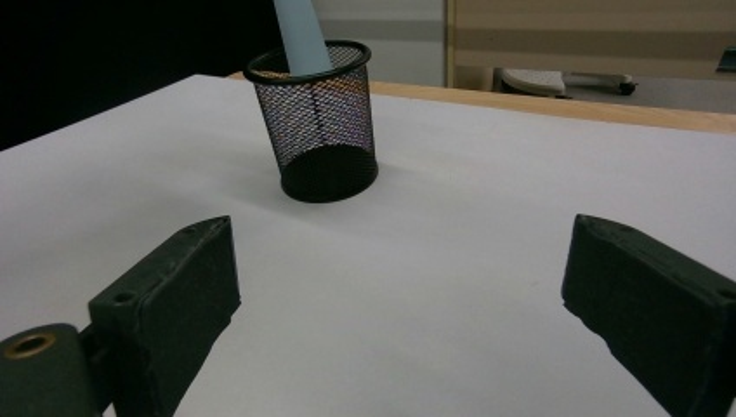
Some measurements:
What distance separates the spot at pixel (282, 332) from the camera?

20.1 centimeters.

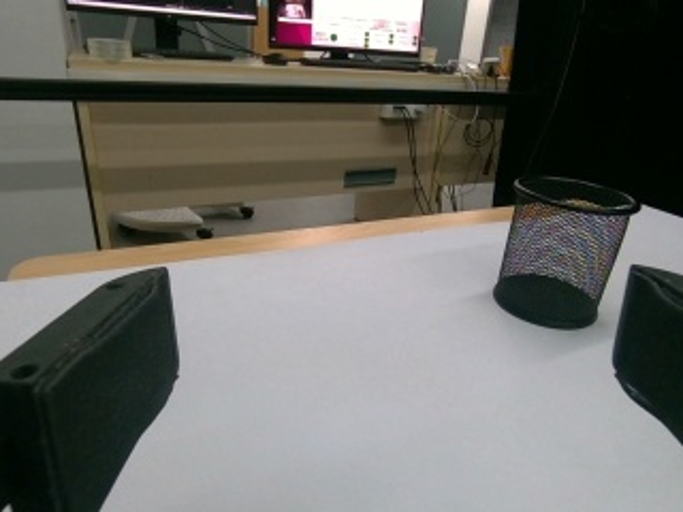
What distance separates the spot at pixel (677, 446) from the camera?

24.8 centimeters.

